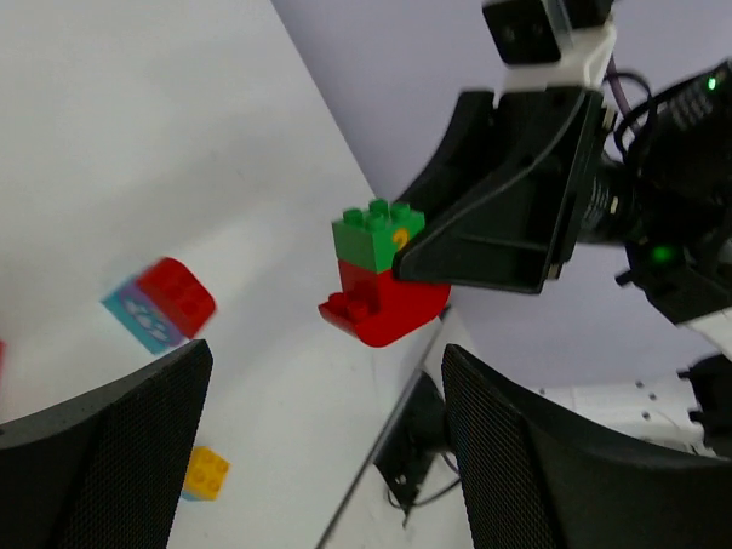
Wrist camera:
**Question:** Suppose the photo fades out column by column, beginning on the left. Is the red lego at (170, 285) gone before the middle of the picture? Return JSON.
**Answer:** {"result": "yes"}

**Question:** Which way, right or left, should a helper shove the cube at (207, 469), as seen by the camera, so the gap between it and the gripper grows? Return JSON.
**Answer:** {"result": "left"}

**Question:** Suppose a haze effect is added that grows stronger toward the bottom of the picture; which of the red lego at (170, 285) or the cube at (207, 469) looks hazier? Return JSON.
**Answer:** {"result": "the cube"}

